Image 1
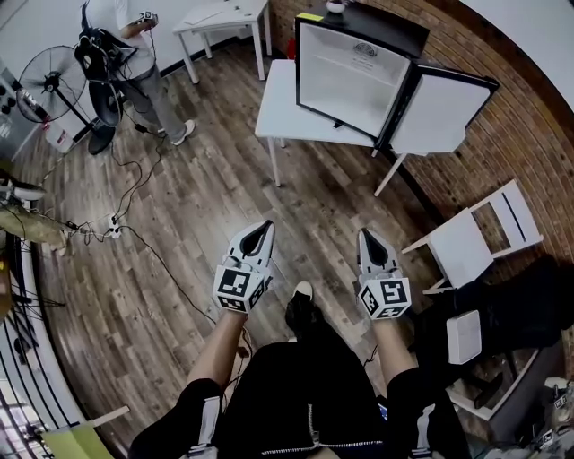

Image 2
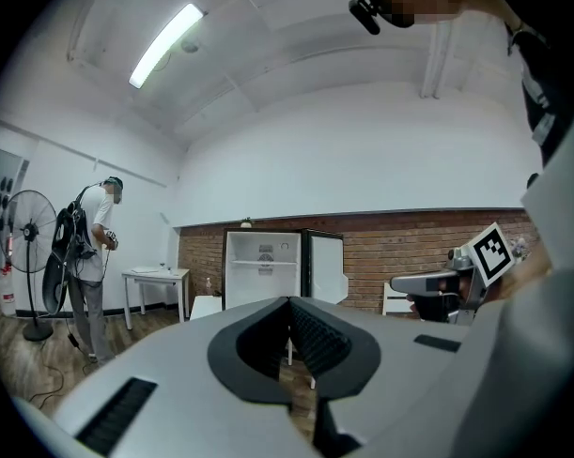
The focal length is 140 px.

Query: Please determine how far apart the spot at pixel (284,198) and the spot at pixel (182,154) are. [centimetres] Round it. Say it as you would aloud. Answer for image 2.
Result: Two hundred fifty-three centimetres.
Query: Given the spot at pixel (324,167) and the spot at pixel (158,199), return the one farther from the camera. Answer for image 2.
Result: The spot at pixel (158,199).
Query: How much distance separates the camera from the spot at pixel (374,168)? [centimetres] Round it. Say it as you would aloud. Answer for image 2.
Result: One hundred two centimetres.
